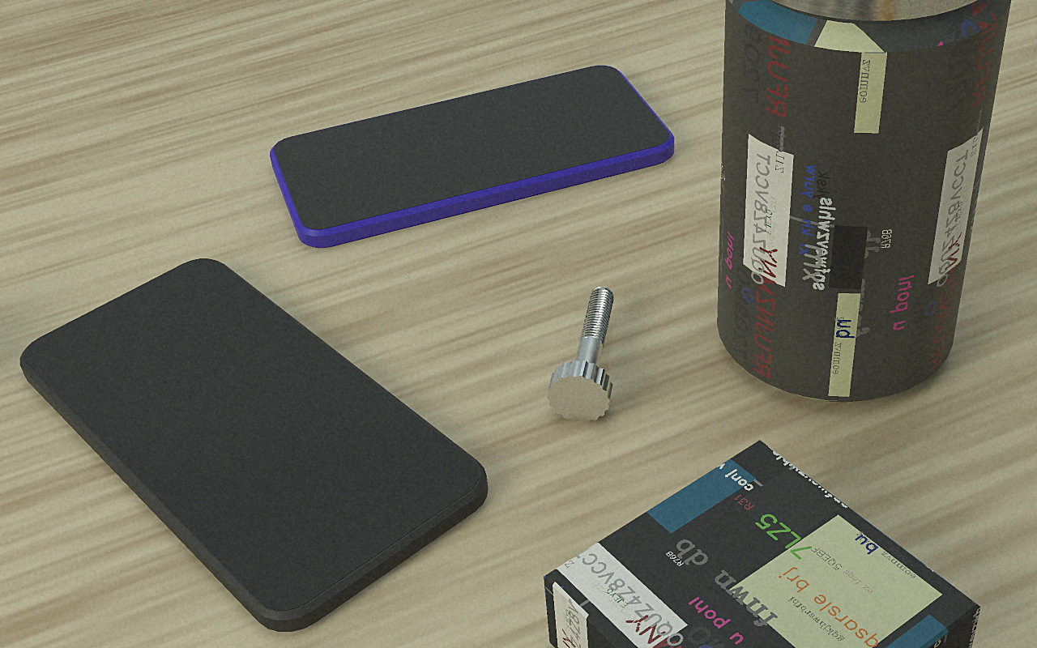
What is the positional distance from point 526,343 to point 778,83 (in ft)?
0.442

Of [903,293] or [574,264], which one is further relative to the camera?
[574,264]

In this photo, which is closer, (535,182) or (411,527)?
(411,527)

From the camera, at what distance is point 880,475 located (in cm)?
39.4

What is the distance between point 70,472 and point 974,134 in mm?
280

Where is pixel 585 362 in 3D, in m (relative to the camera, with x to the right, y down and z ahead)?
(0.020, 0.012, 0.413)

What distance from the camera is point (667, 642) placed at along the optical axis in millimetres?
321

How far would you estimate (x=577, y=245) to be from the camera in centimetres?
49.0

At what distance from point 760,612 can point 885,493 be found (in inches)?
3.20

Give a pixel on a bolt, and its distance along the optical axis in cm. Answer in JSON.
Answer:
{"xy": [582, 376], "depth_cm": 40.8}

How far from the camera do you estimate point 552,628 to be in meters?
0.351

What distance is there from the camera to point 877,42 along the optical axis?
0.337 meters

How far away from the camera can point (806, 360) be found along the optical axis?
1.327ft

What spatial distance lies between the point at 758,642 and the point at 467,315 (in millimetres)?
180

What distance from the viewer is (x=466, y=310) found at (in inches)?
18.36

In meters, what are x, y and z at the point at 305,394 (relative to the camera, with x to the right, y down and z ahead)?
(-0.066, 0.022, 0.427)

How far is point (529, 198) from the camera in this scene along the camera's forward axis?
0.515m

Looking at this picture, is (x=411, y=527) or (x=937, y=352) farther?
(x=937, y=352)
